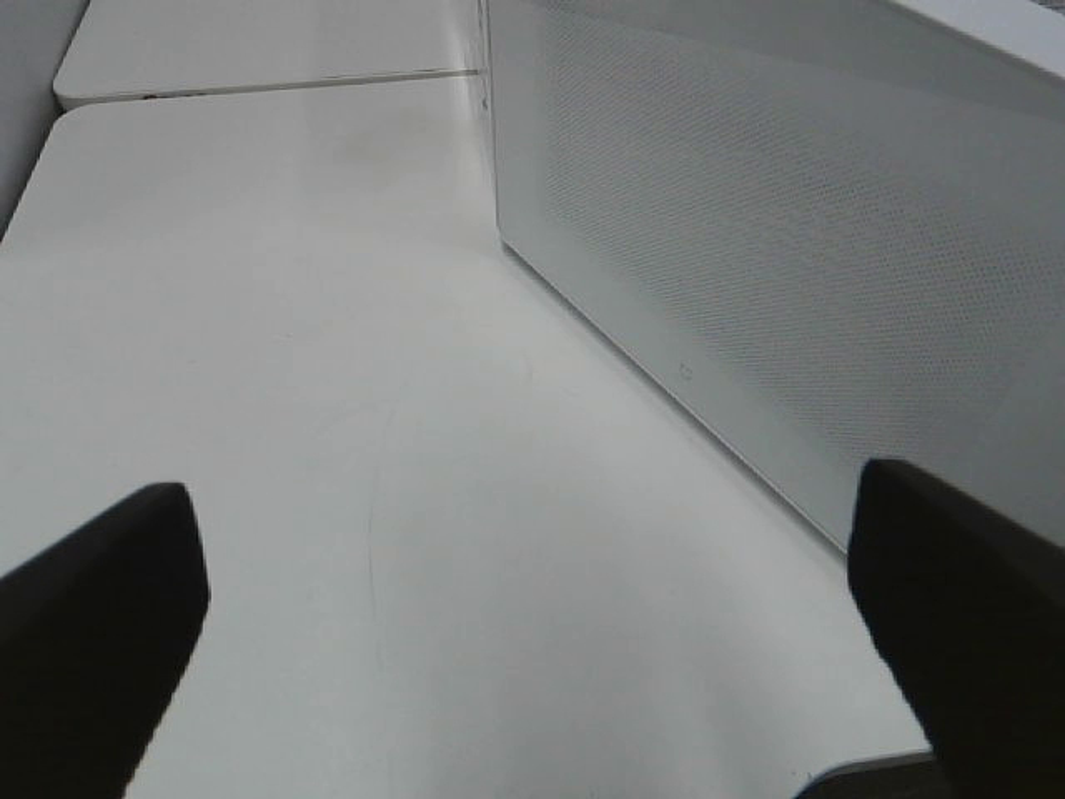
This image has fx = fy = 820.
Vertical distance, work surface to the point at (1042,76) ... 24.1 cm
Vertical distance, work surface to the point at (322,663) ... 0.0 cm
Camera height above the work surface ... 35.5 cm
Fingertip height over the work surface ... 24.4 cm
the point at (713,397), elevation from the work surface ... 2.5 cm
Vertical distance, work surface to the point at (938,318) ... 15.3 cm
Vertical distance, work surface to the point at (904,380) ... 12.0 cm
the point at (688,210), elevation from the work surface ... 12.6 cm
